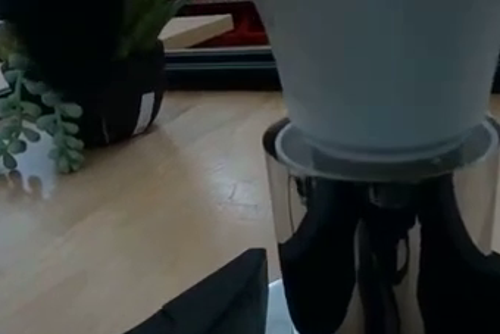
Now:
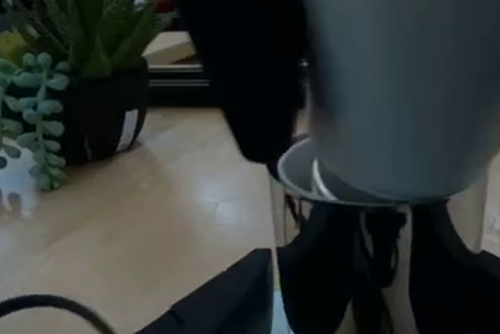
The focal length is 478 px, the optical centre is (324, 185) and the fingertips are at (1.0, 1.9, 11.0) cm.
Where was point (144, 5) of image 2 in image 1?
out of view
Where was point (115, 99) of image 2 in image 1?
[132, 81]
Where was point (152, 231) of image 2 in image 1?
[170, 212]
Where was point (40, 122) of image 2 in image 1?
[58, 105]
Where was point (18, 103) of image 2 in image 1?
[36, 87]
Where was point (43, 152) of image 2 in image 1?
[62, 134]
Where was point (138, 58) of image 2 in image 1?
[154, 41]
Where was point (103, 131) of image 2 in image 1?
[122, 114]
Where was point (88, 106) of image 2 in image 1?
[106, 89]
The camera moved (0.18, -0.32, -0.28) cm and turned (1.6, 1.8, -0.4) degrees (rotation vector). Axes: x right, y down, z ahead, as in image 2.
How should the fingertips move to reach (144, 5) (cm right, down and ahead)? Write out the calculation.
In image 1: out of view, so can't triangulate
Depth by eye ≈ 29.9 cm
Right of the camera = (x − centre x) × depth ÷ focal length = (144 − 324) × 29.9 ÷ 478 = -11.3 cm
Down from the camera = (y − centre y) × depth ÷ focal length = (5 − 185) × 29.9 ÷ 478 = -11.3 cm
Offset = (right, down, depth) − fingertips = (-11.3, -11.3, 29.9) − (1.0, 1.9, 11.0) = (-12.3, -13.2, 18.9) cm
Between the fingers? no
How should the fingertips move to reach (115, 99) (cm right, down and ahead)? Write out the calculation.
In image 1: (132, 81)
Lens distortion: small
Corrected for the turn = (132, 81) rotated by (-1.6, -1.8, 0.4) degrees = (116, 92)
Disparity in y = 92 − 99 = -7 px, too small to triangulate
Depth by eye ≈ 30.0 cm
Right of the camera = (x − centre x) × depth ÷ focal length = (115 − 324) × 30.0 ÷ 478 = -13.1 cm
Down from the camera = (y − centre y) × depth ÷ focal length = (99 − 185) × 30.0 ÷ 478 = -5.4 cm
Offset = (right, down, depth) − fingertips = (-13.1, -5.4, 30.0) − (1.0, 1.9, 11.0) = (-14.1, -7.3, 19.0) cm
Between the fingers? no
